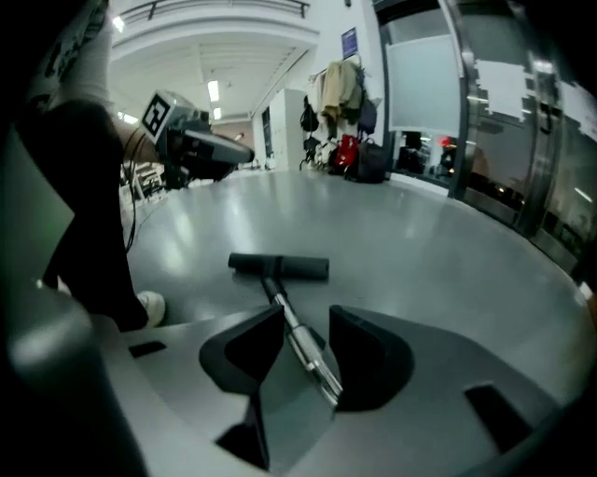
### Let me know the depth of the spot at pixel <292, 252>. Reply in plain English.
The distance from the camera to the spot at pixel <292, 252> is 423 mm.

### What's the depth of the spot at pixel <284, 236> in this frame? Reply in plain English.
In camera coordinates, the spot at pixel <284, 236> has a depth of 497 mm.

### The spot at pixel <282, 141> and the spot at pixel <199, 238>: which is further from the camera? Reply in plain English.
Of the spot at pixel <282, 141> and the spot at pixel <199, 238>, the more distant from the viewpoint is the spot at pixel <282, 141>.

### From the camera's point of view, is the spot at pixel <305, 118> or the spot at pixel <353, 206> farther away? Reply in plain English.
Given the spot at pixel <353, 206> and the spot at pixel <305, 118>, the farther one from the lens is the spot at pixel <305, 118>.

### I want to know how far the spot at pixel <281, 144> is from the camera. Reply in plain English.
The distance between the lens and the spot at pixel <281, 144> is 2486 mm.

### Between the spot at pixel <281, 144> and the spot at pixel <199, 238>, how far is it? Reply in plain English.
The spot at pixel <199, 238> and the spot at pixel <281, 144> are 2732 mm apart.

